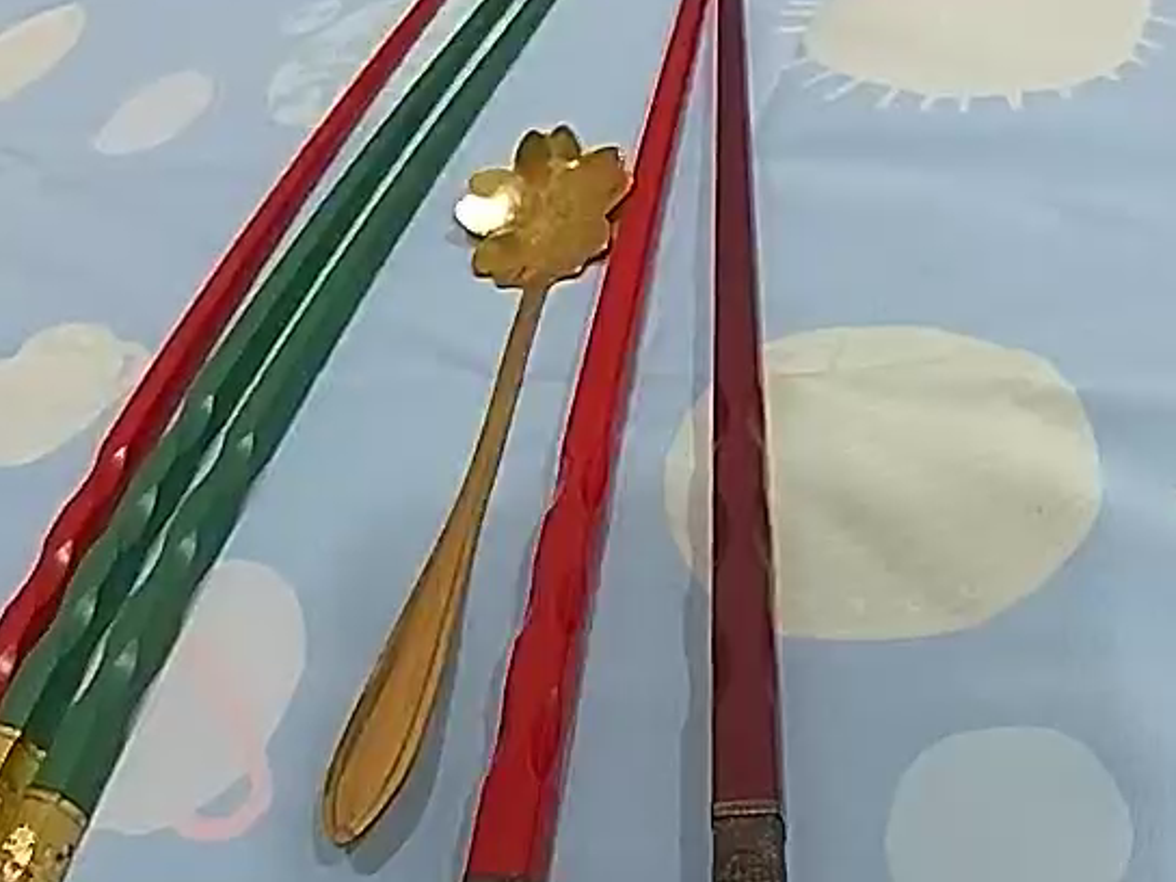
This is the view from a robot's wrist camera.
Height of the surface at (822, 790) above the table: 0.0 in
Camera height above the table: 4.8 in
